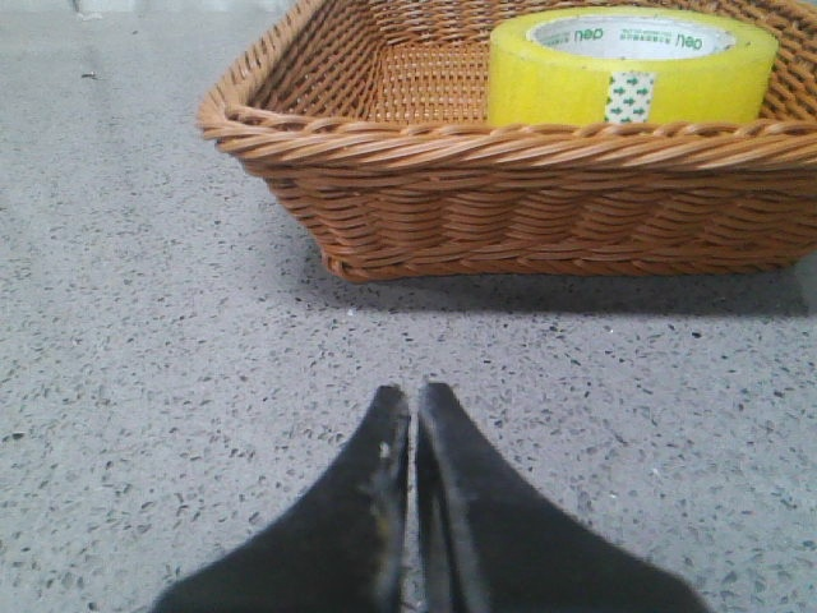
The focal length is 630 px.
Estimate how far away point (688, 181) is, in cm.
17.8
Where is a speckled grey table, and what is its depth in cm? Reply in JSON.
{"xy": [142, 321], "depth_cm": 21.7}
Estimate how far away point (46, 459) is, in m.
0.17
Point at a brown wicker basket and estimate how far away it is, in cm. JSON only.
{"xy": [384, 142], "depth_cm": 17.0}
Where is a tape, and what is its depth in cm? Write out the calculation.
Location: (632, 67)
Edges: (489, 65), (772, 65)
Size in pixels = 772 - 489 = 283 px
Actual size ≈ 10.5 cm
Depth = focal length × actual size / size in pixels = 630 × 10.5 / 283 = 23.4 cm
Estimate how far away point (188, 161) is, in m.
0.33
